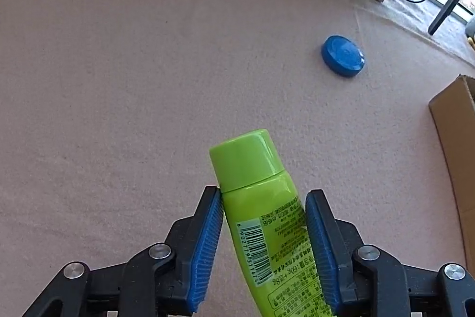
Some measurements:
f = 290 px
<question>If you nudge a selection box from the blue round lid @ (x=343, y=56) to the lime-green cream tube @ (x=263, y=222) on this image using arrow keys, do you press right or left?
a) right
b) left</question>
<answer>b) left</answer>
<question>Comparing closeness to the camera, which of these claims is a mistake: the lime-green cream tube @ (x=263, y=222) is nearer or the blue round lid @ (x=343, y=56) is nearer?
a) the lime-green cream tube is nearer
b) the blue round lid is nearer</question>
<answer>b) the blue round lid is nearer</answer>
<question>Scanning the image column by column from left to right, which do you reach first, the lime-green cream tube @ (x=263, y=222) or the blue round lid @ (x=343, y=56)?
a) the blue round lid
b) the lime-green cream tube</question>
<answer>b) the lime-green cream tube</answer>
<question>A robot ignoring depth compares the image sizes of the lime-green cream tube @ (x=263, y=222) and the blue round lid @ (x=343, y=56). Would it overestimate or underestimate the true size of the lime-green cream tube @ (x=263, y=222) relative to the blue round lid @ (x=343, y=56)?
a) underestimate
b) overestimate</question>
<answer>b) overestimate</answer>
